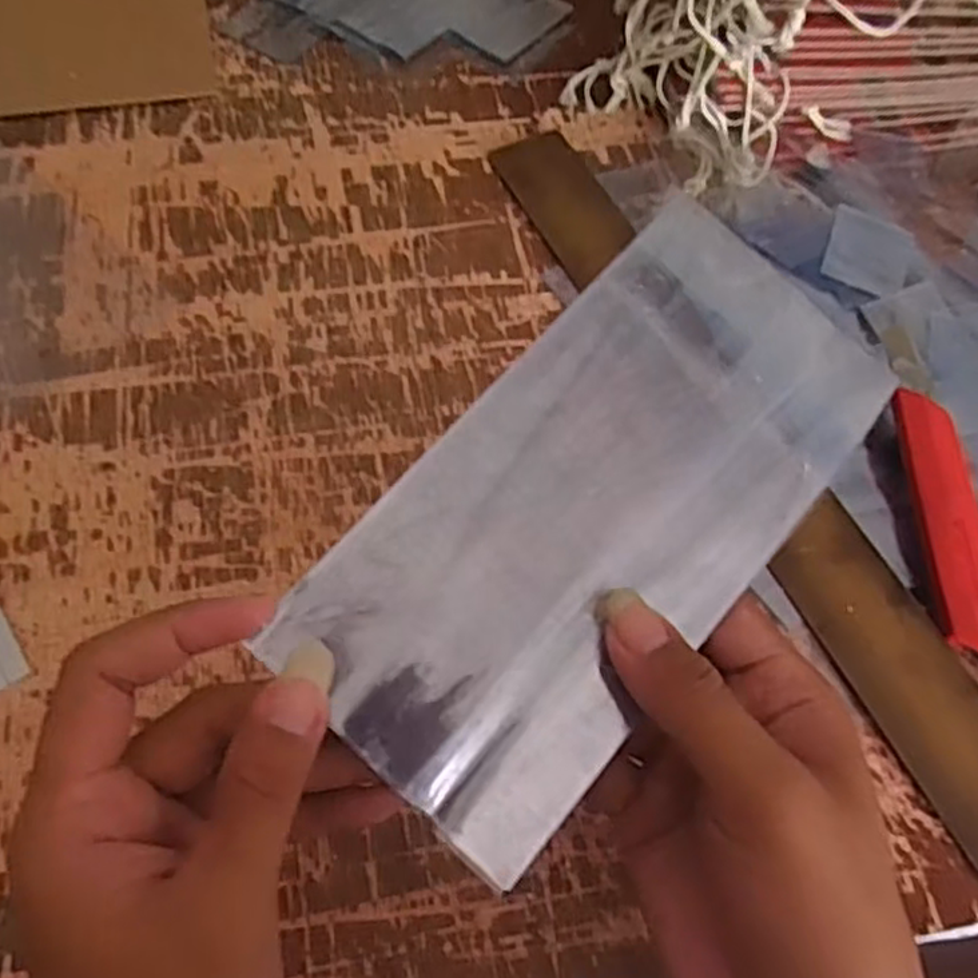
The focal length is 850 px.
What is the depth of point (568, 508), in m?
0.28
